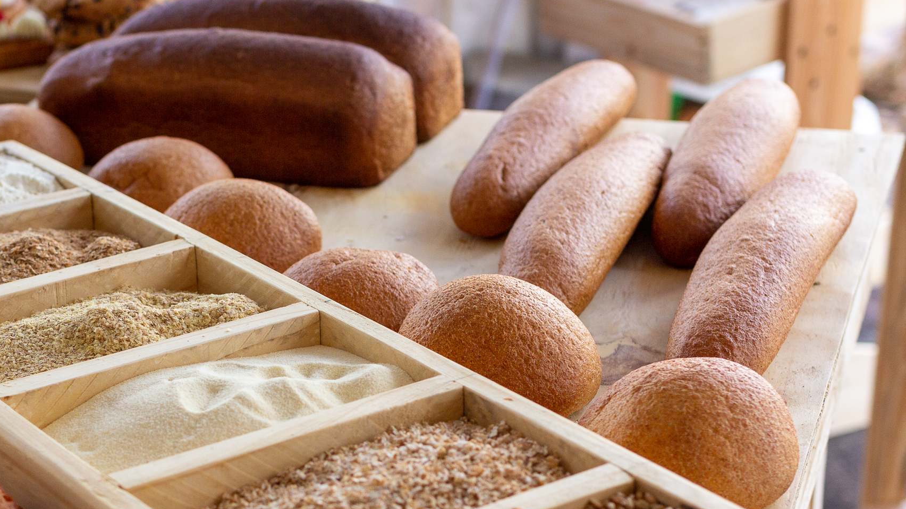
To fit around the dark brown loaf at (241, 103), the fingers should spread four inches.
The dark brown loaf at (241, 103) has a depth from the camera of forty-seven inches.
